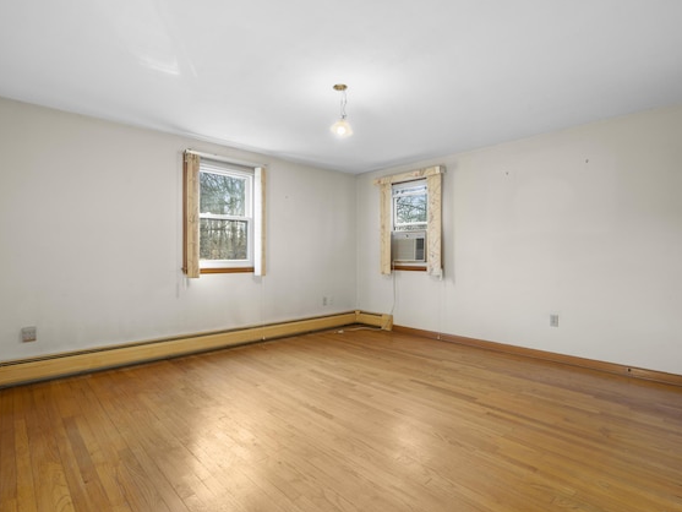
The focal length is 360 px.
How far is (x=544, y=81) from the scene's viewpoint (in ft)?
9.33

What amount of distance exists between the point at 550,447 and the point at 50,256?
13.8 ft

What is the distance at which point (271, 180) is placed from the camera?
4972 millimetres

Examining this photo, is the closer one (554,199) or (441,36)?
(441,36)

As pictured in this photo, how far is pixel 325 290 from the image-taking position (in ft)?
18.5

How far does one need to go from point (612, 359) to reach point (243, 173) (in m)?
4.65

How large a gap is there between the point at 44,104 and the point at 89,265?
150 cm

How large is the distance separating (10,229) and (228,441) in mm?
2742

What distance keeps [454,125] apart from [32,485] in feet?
13.9

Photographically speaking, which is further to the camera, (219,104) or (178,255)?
(178,255)

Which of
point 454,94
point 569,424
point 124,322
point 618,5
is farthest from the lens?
point 124,322

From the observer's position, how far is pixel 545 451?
2.08m

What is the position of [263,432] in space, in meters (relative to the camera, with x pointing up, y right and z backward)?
(-1.13, -0.50, -2.26)

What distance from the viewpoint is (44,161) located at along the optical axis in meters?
3.22

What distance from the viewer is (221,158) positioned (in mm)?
4396

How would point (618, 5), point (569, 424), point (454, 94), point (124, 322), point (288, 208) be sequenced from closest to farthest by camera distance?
point (618, 5) < point (569, 424) < point (454, 94) < point (124, 322) < point (288, 208)

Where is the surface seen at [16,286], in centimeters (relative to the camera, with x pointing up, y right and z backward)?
(-26, -285, -307)

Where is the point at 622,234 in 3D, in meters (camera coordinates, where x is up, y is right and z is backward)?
(0.21, 2.74, -3.52)

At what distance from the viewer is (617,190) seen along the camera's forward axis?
3564mm

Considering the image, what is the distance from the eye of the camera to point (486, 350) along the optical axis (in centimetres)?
437

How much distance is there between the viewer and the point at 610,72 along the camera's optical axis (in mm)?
2716

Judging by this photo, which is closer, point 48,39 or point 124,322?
point 48,39

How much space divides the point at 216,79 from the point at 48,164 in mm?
1863
